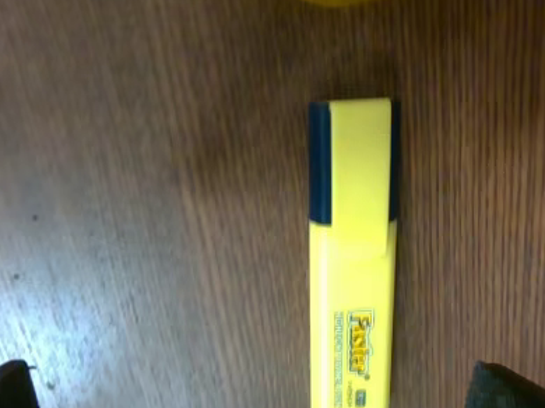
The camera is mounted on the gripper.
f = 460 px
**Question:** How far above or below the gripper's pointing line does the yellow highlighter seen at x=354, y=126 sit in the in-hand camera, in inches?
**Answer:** 1.7 in up

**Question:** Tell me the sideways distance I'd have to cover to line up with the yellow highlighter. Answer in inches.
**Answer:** 1.0 in right

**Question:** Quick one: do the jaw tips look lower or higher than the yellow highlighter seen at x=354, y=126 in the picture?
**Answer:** lower

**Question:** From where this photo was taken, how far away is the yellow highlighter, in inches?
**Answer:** 4.6 in

